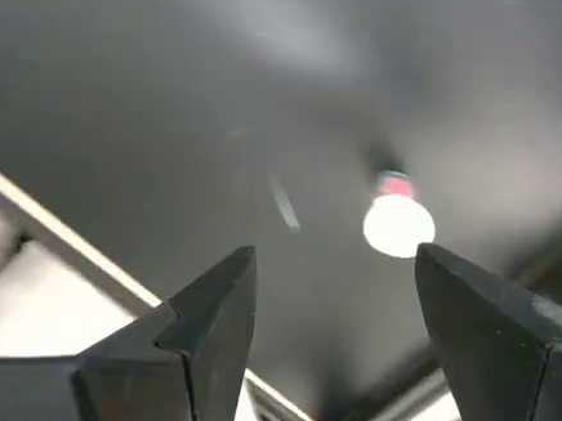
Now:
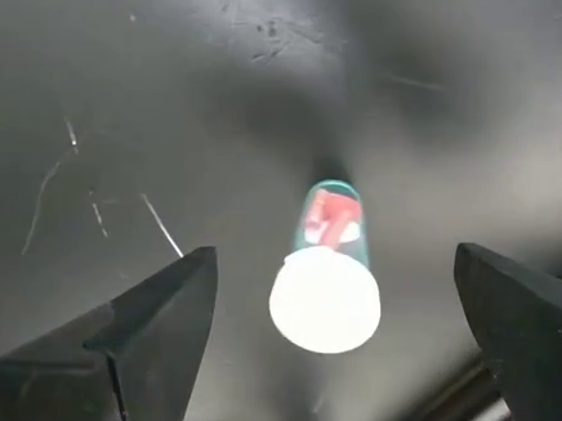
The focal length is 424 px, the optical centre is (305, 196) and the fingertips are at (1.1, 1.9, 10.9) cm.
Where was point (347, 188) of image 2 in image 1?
[400, 175]
